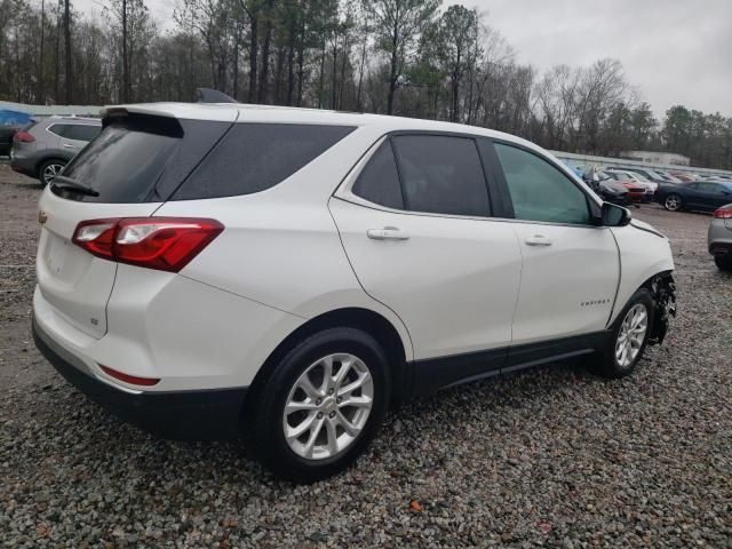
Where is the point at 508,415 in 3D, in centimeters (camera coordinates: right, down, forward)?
(89, 89, 345)

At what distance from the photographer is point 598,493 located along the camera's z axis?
2.71m

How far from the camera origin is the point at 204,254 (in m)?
2.09

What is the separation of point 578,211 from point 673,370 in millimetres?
1840

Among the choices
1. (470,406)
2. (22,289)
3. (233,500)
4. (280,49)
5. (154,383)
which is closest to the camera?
(154,383)

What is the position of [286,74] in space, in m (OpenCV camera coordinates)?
(-6.63, -16.64, 45.88)

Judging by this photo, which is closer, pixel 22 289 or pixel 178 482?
pixel 178 482

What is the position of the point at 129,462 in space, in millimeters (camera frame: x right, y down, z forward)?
(-1135, 904, 2643)

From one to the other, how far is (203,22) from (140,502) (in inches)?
1835

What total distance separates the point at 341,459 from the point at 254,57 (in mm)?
35836

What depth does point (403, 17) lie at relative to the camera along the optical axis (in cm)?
4725

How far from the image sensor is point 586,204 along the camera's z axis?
371 cm

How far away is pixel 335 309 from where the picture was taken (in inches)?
94.5

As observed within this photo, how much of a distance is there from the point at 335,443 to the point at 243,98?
158 feet

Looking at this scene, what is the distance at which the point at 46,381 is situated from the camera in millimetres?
3393

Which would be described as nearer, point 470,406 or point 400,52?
point 470,406

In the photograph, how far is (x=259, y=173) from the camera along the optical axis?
2330 millimetres

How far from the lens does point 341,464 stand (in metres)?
2.65

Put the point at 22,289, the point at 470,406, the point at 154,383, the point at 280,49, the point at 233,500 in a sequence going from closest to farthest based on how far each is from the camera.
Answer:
the point at 154,383 → the point at 233,500 → the point at 470,406 → the point at 22,289 → the point at 280,49

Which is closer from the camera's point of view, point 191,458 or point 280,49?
point 191,458

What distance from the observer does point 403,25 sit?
156ft

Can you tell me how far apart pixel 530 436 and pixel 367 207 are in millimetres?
1715

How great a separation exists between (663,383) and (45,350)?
4147 millimetres
